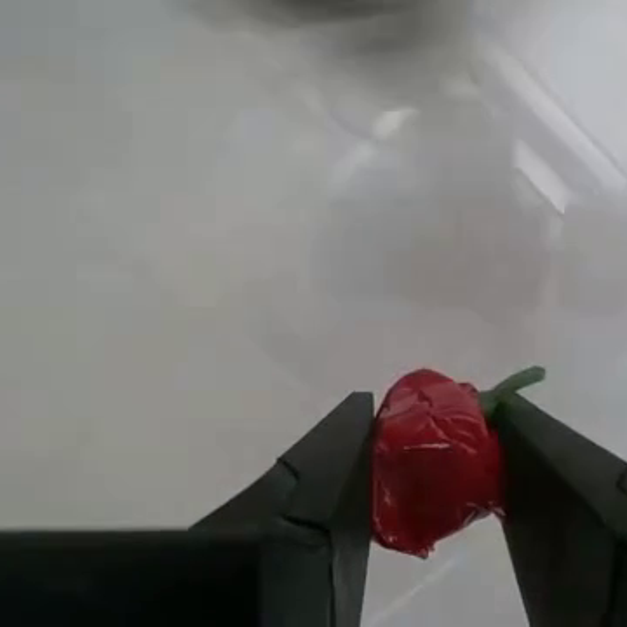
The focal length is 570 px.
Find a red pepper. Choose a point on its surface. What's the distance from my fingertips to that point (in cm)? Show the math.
Where the fingertips would meet: at (439, 412), depth ≈ 10.9 cm
Red pepper: at (436, 451), depth ≈ 8.8 cm
Forward = object depth − fingertip depth = 8.8 − 10.9 = -2.1 cm
Right of the fingertips ≈ -0.2 cm
Down from the fingertips ≈ 0.3 cm
Total distance = √(forward² + right² + down²) = √((-2.1)² + (-0.2)² + 0.3²) = 2.1 cm
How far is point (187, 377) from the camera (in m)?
0.197
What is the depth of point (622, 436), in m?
0.184
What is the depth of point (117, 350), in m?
0.198
